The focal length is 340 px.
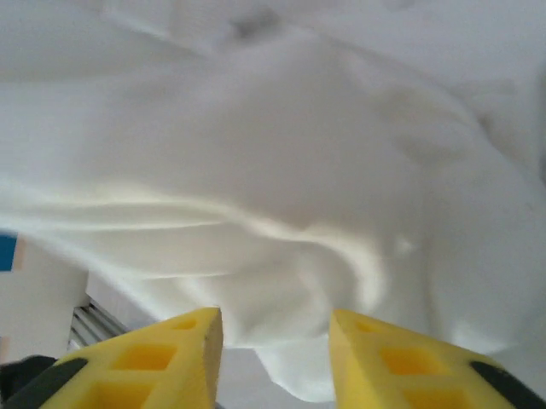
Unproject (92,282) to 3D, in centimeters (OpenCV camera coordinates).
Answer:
(-36.4, 15.9, 67.7)

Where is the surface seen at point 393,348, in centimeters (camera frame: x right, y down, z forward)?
(2.6, 3.1, 7.1)

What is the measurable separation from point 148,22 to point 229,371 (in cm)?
49.2

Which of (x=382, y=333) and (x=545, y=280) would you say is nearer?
(x=382, y=333)

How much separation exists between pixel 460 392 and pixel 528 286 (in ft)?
0.45

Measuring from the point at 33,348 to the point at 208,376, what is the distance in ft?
2.65

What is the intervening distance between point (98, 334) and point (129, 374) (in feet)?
2.13

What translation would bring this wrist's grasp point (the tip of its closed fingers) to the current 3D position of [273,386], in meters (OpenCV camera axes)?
(0.000, 0.116, 0.179)

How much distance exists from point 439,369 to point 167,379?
0.165ft

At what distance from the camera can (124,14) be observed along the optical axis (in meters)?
0.47

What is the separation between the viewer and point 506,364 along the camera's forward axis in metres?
0.16

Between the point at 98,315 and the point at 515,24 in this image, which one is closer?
the point at 515,24

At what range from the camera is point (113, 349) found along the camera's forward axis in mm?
67

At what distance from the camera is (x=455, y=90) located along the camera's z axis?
0.20 metres

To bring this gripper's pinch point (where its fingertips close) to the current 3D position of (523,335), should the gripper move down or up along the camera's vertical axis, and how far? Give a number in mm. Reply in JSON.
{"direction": "down", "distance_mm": 29}

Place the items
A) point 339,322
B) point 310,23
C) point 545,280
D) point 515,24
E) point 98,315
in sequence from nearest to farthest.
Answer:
point 339,322 < point 545,280 < point 515,24 < point 310,23 < point 98,315

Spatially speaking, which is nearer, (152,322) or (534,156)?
(534,156)

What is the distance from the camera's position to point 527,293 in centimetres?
15.9

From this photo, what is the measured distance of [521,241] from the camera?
0.16 metres

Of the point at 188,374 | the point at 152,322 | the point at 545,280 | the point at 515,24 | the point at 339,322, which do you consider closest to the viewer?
the point at 188,374

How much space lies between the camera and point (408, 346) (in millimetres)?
71

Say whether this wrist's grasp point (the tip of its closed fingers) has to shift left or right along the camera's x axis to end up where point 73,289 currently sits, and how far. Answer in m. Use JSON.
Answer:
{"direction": "left", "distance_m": 0.434}

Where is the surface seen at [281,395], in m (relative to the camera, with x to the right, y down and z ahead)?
(0.008, 0.153, 0.266)

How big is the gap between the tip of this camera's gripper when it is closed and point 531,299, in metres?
0.14

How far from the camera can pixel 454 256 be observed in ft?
0.58

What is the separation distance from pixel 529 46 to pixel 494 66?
0.02 metres

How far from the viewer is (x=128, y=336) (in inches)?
2.86
